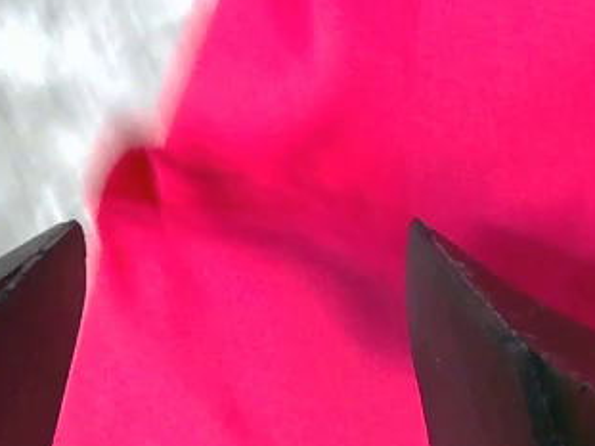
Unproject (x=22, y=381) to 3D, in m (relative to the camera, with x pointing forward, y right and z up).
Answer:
(0.113, -0.041, -0.024)

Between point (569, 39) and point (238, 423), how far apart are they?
126 millimetres

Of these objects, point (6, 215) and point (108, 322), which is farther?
point (6, 215)

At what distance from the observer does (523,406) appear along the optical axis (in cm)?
8.1

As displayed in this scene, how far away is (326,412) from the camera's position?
19.2cm

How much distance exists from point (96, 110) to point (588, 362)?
0.570 ft

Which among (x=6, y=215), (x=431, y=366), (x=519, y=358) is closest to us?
(x=519, y=358)

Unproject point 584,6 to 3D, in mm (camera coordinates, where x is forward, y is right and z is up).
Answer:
(149, 58, 43)

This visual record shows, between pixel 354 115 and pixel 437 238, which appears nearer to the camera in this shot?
pixel 437 238

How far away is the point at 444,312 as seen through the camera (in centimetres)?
11.6

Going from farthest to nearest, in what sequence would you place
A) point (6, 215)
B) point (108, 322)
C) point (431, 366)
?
point (6, 215)
point (108, 322)
point (431, 366)

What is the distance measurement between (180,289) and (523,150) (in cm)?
9.5

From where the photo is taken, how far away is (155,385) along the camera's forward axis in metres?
0.21

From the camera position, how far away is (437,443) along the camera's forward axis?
12.6 cm

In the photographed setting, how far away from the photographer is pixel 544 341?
90 millimetres

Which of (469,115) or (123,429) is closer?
(469,115)

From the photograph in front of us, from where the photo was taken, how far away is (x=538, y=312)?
101mm

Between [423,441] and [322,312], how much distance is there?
3.8 centimetres

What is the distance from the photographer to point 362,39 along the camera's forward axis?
6.52 inches

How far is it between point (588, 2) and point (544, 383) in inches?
3.90

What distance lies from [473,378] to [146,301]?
0.12 meters

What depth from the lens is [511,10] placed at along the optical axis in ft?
0.51

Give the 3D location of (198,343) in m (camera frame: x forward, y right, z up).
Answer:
(0.202, -0.026, -0.032)
